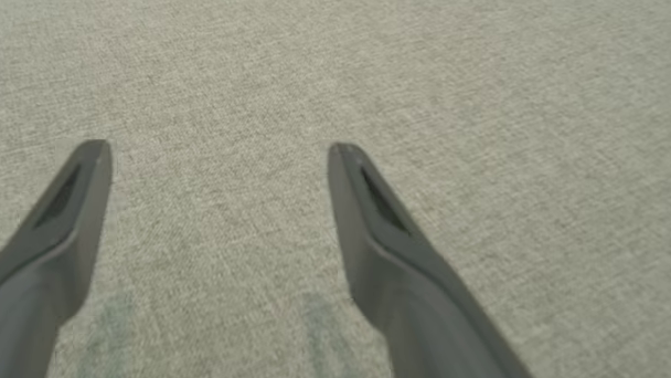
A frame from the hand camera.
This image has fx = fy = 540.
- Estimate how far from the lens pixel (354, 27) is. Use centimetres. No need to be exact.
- 23 centimetres
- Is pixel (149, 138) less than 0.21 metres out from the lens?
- Yes
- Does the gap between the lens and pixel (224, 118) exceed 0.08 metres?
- Yes
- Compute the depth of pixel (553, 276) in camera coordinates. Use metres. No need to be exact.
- 0.15 metres
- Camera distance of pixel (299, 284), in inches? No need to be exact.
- 5 inches
